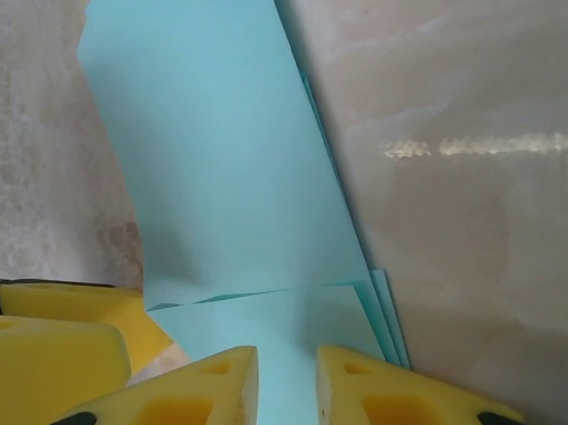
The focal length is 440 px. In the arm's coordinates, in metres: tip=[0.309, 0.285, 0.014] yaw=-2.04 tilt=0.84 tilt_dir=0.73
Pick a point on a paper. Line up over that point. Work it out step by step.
Paper: pixel (288, 324)
Where the gripper would land: (315, 353)
Offset right in the image ≈ -0.009 m
Offset up in the image ≈ 0.004 m
Image right, in the arm's axes = (cos(yaw), sin(yaw)) = (cos(-2.04), sin(-2.04)) = (-0.452, -0.892)
Image up, in the arm's axes = (-sin(yaw), cos(yaw)) = (0.892, -0.452)
Move = offset right · image right + offset up · image up = -0.009 · (-0.452, -0.892) + 0.004 · (0.892, -0.452) = (0.008, 0.006) m
Goal = tip + move = (0.309, 0.285) + (0.008, 0.006) = (0.317, 0.291) m
Distance to move = √(0.008² + 0.006²) = 0.010 m
Lined up already (within 0.02 m)? 0.010 < 0.02, so yes
